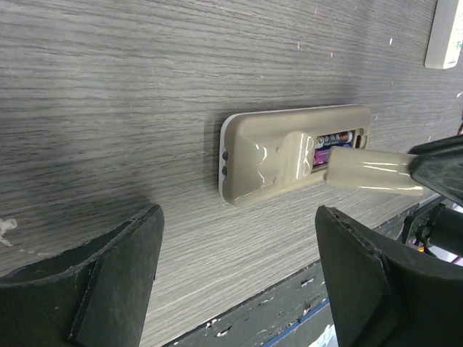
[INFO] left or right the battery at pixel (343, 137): right
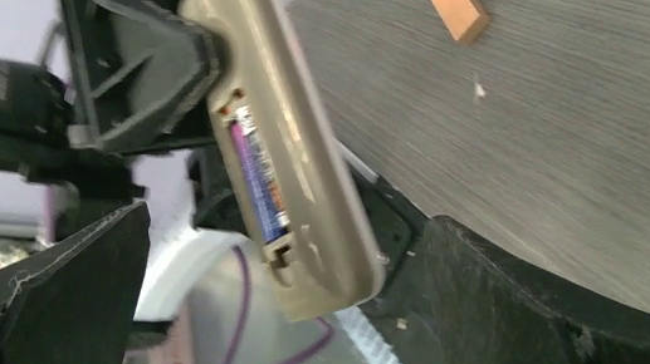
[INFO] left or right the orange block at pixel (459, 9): right
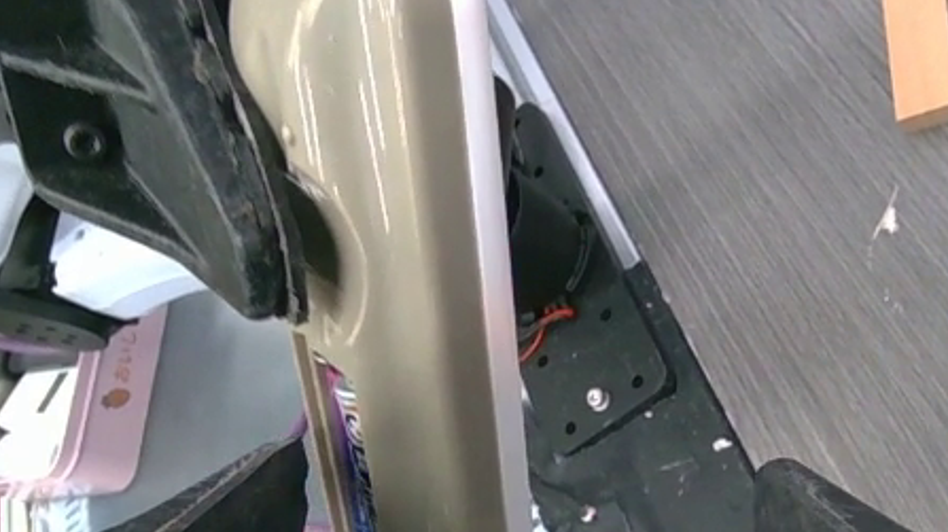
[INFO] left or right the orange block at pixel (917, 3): right
